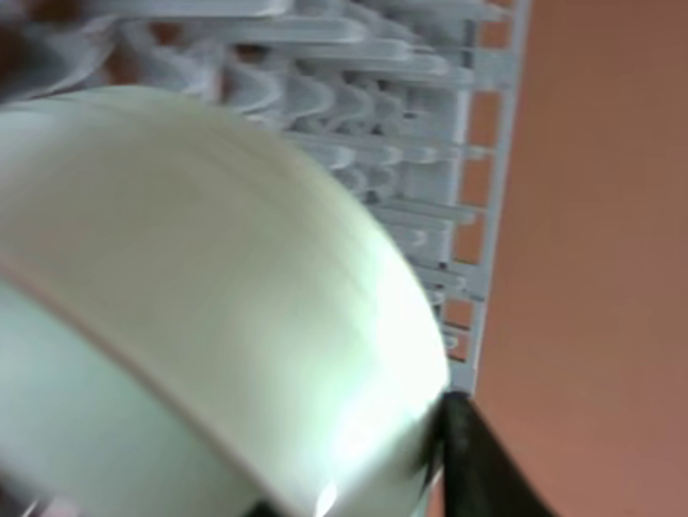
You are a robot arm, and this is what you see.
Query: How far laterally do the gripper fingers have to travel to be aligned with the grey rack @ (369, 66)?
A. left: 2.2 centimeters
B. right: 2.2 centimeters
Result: A.
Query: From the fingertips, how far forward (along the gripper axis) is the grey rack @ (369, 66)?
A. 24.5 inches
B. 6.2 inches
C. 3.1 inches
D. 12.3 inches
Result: D.
